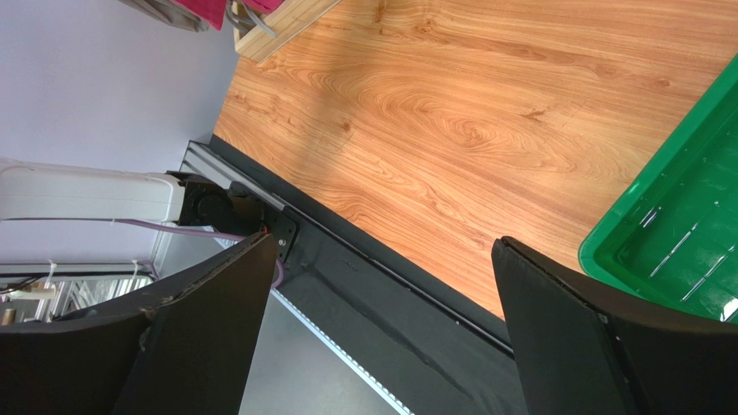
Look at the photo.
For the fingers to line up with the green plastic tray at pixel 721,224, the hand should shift 26.5 centimetres right.
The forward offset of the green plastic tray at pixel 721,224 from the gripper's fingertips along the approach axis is 9.4 centimetres.
